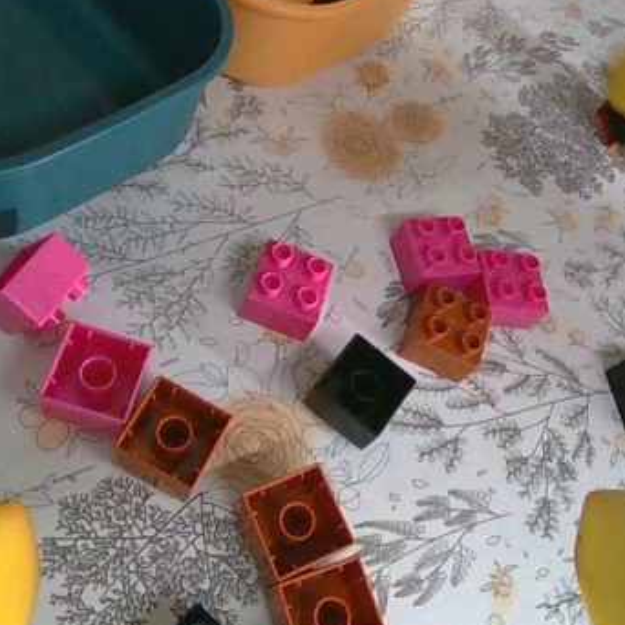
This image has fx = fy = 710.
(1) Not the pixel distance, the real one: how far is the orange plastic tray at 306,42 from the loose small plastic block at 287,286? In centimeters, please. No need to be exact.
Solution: 13 centimeters
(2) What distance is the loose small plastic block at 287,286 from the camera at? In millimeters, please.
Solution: 300 millimeters
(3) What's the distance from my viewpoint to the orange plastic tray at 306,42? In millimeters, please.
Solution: 348 millimeters
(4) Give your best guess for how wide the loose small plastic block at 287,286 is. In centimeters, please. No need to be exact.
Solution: 3 centimeters
